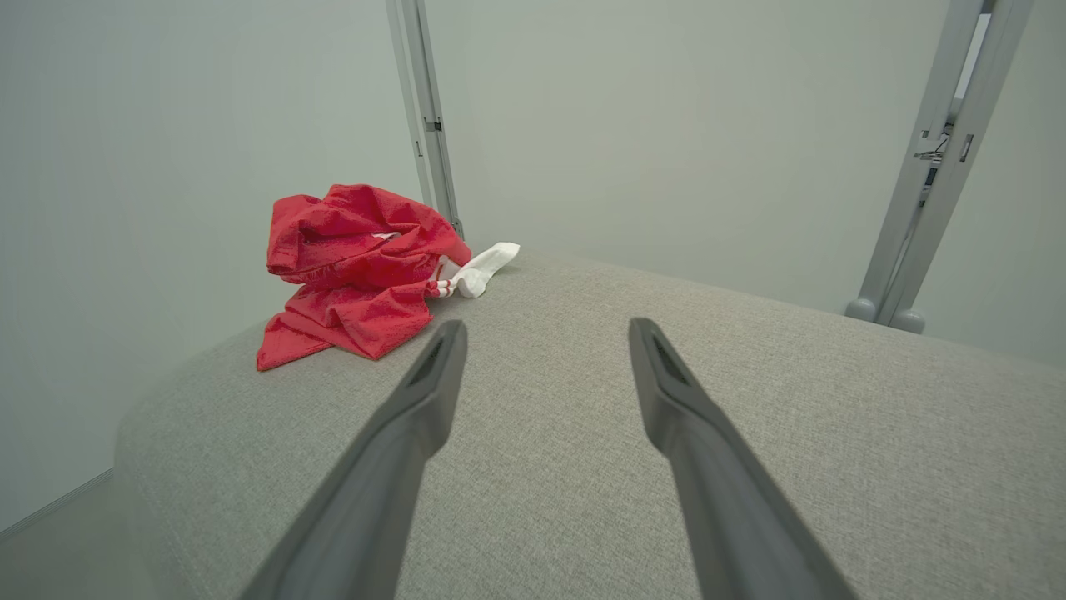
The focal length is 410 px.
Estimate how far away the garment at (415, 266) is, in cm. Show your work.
Real size ≈ 24.5 cm
Opposite edges: (283, 279), (512, 257)
Apparent size = √((512 - 283)² + (279 - 257)²) = 230 px
Distance = focal length × real size / apparent size = 410 × 24.5 / 230 = 43.7 cm
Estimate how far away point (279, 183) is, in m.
0.761
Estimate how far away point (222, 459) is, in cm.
30.4
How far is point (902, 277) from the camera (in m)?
0.614
